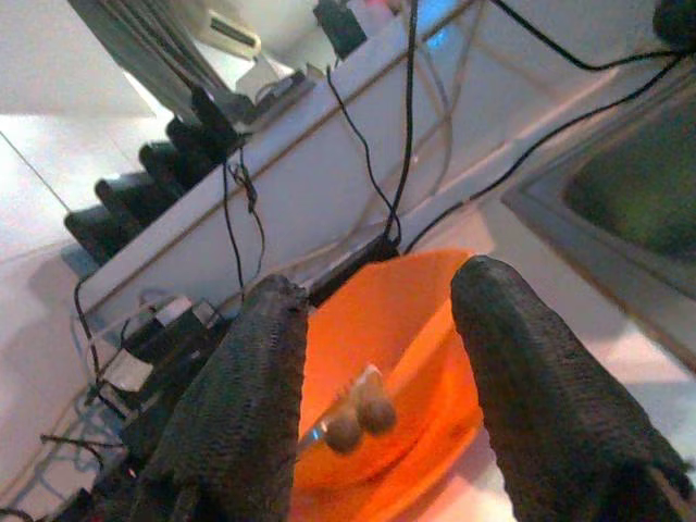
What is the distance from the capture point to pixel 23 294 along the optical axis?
65.2 cm

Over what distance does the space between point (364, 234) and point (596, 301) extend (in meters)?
0.380

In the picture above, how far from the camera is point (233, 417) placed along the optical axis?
62 millimetres

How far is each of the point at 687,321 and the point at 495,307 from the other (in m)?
0.154

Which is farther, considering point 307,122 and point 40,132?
point 40,132

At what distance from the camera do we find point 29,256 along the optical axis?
0.695m

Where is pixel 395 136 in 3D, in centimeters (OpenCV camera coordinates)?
(5.5, -15.6, 53.8)

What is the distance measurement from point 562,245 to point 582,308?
3.48 inches

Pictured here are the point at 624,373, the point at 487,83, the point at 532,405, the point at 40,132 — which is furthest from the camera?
the point at 40,132

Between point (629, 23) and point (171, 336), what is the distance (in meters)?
0.668

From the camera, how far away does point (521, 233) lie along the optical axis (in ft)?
1.269

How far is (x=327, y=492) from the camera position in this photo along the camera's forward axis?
0.703ft

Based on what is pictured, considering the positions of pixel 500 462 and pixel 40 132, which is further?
pixel 40 132

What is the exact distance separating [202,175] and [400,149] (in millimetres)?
315

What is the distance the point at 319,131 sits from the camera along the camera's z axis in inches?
21.67

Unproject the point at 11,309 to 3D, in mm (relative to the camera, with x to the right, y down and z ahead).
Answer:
(-492, 67, 626)

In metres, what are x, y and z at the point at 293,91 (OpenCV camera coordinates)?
(-0.068, -0.201, 0.510)

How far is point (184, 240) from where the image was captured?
64.1cm

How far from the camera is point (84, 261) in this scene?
77.2cm

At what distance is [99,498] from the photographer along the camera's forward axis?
397mm

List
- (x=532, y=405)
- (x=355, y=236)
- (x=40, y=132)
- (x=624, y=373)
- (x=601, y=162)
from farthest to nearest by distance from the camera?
(x=40, y=132) → (x=355, y=236) → (x=601, y=162) → (x=624, y=373) → (x=532, y=405)

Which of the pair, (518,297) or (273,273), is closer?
(518,297)

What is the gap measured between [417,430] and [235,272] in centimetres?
48.3
